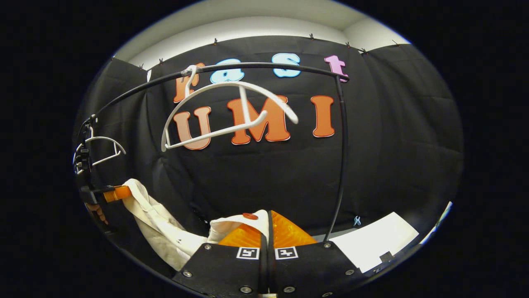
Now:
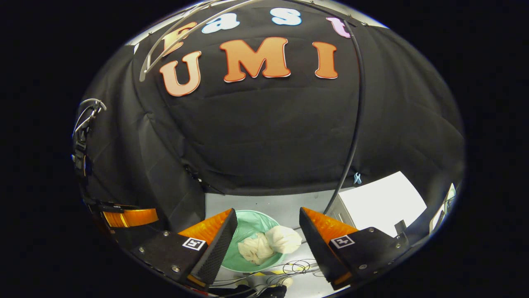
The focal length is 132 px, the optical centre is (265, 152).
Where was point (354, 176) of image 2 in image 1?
[354, 219]
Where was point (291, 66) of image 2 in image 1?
[291, 128]
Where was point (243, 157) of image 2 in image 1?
[247, 208]
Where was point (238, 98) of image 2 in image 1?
[244, 158]
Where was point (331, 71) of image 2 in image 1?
[328, 129]
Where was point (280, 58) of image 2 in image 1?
[281, 120]
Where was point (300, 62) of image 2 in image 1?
[299, 122]
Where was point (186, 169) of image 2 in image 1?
[194, 211]
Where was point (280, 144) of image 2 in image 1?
[281, 198]
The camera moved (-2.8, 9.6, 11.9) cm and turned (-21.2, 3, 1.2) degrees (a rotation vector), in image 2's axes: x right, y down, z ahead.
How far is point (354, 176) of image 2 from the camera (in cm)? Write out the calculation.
Match in image 1: (354, 219)
Lens distortion: too large to triangulate
Depth ≈ 116.7 cm
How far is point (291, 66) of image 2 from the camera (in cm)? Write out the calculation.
Match in image 1: (291, 128)
Lens distortion: too large to triangulate
Depth ≈ 58.6 cm
